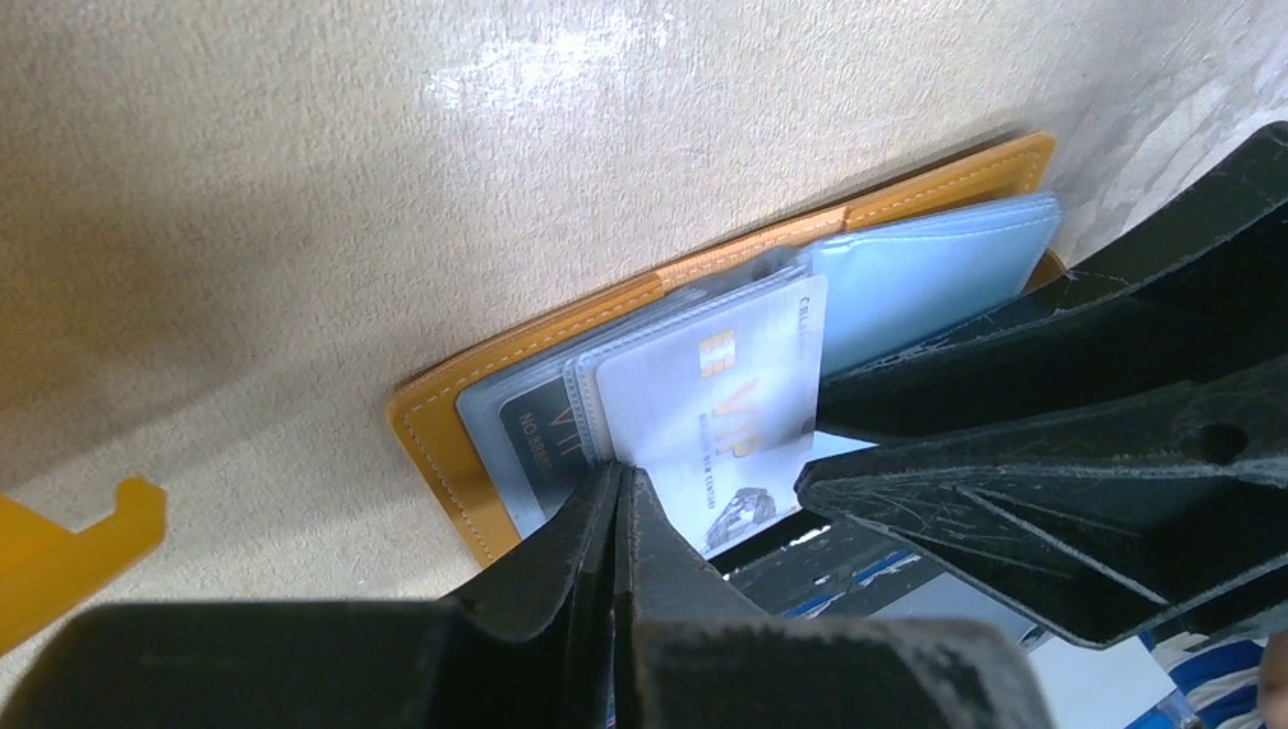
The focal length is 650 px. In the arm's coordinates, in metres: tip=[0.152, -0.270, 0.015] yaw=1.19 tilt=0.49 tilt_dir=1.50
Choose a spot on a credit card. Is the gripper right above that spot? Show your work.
Credit card: pixel (708, 388)
Going straight down, the gripper lands at: (598, 443)
Gap right in the picture: about 0.023 m
Gap up in the picture: about 0.017 m
Picture right, in the arm's axes = (cos(yaw), sin(yaw)) = (cos(1.19), sin(1.19)) = (0.372, 0.928)
Picture up, in the arm's axes = (-sin(yaw), cos(yaw)) = (-0.928, 0.372)
Move = gap right * picture right + gap up * picture up = 0.023 * (0.372, 0.928) + 0.017 * (-0.928, 0.372) = (-0.007, 0.028) m
Target = tip + move = (0.152, -0.270) + (-0.007, 0.028) = (0.145, -0.242) m
Distance to move = sqrt((-0.007)^2 + 0.028^2) = 0.029 m
Lined up (within 0.02 m)? 0.029 >= 0.02, so no
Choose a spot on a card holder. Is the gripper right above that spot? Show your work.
Card holder: pixel (1000, 173)
Going straight down, the gripper lands at: (598, 443)
Gap right in the picture: about 0.102 m
Gap up in the picture: about 0.053 m
Picture right, in the arm's axes = (cos(yaw), sin(yaw)) = (cos(1.19), sin(1.19)) = (0.372, 0.928)
Picture up, in the arm's axes = (-sin(yaw), cos(yaw)) = (-0.928, 0.372)
Move = gap right * picture right + gap up * picture up = 0.102 * (0.372, 0.928) + 0.053 * (-0.928, 0.372) = (-0.011, 0.114) m
Target = tip + move = (0.152, -0.270) + (-0.011, 0.114) = (0.141, -0.156) m
Distance to move = sqrt((-0.011)^2 + 0.114^2) = 0.115 m
Lined up (within 0.02 m)? 0.115 >= 0.02, so no
